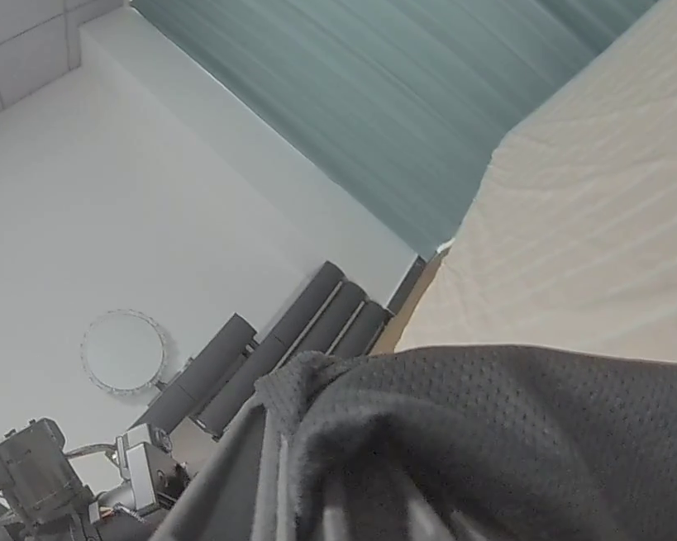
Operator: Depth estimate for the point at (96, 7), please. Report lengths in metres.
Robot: Looks like 2.345 metres.
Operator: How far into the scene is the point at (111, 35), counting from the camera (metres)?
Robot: Roughly 2.453 metres.
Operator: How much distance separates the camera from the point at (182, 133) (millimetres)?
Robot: Approximately 2569 millimetres.
